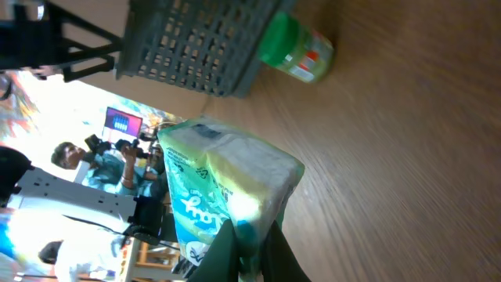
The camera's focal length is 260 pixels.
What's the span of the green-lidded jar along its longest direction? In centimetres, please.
10.0 centimeters, roughly.
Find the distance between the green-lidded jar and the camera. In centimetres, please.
The green-lidded jar sits about 32.6 centimeters away.
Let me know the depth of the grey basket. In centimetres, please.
51.1 centimeters or so.
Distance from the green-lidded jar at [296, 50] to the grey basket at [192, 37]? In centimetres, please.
Estimated: 27.0 centimeters.
